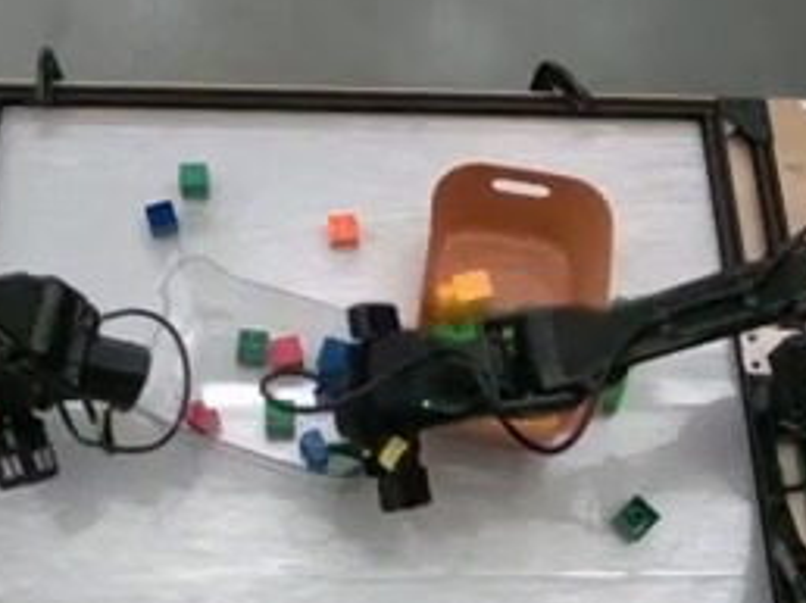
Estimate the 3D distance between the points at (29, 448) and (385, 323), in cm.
34.4
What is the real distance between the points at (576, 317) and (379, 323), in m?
0.189
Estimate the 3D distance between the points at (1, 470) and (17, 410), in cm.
5.5
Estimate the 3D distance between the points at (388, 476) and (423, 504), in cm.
4.2
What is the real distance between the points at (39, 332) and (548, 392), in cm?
39.2
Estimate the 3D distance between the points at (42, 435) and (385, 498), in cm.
32.3
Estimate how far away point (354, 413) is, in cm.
80.1
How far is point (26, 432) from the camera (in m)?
0.917
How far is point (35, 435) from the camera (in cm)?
92.7
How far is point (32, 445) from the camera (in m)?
0.909
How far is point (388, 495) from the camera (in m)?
0.841
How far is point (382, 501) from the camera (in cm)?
84.5
